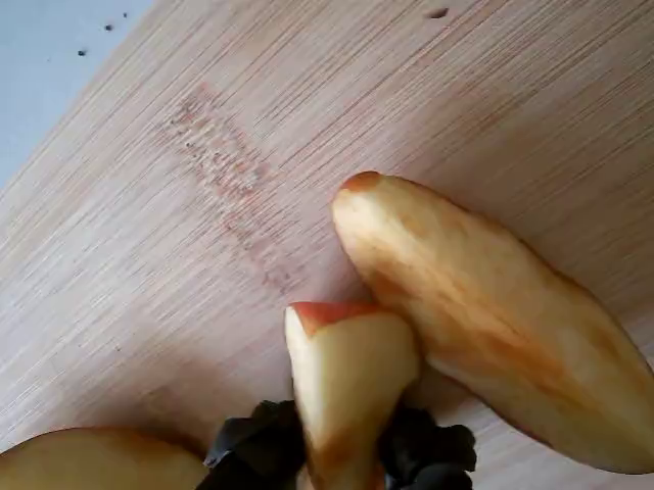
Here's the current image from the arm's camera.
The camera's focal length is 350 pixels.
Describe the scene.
A black gripper at the bottom of the view holds a piece of apple with some red skin over a light wooden board. A longer, browned apple piece lies to its right, and another piece is partly visible at the lower left. A pale surface with a few dark specks shows in the upper left corner.

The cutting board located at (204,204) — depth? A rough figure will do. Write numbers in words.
Twelve centimetres

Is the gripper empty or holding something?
Holding something

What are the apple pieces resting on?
The apple pieces not in the gripper are lying on a wooden board.

